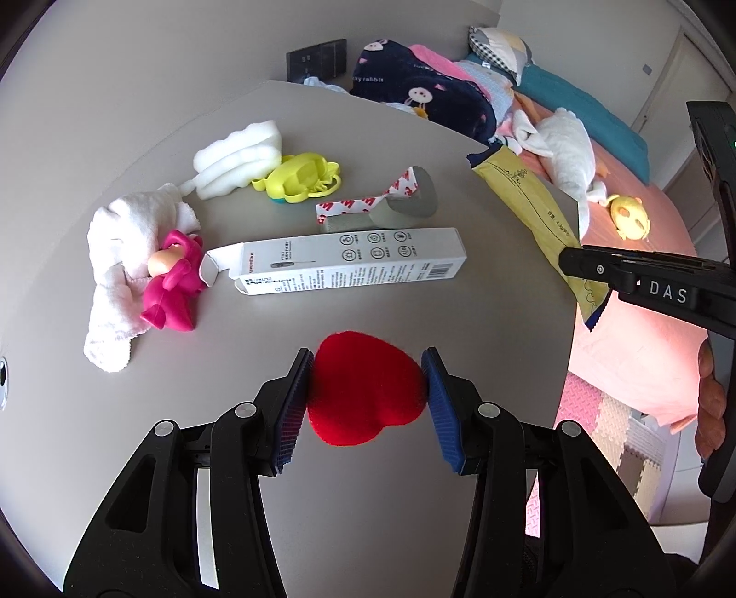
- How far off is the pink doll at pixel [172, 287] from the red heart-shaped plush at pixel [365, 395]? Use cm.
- The distance is about 13.0 centimeters.
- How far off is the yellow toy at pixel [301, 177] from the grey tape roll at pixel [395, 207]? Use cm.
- The distance is about 8.6 centimeters.
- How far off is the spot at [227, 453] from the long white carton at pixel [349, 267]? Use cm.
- The distance is about 12.3 centimeters.
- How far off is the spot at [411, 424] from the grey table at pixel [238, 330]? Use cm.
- The distance is about 12.0 centimeters.
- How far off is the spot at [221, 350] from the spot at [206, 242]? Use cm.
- The distance is about 8.8 centimeters.
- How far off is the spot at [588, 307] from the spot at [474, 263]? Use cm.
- The distance is about 9.4 centimeters.
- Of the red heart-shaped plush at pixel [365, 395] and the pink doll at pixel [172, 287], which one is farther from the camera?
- The farther one is the pink doll.
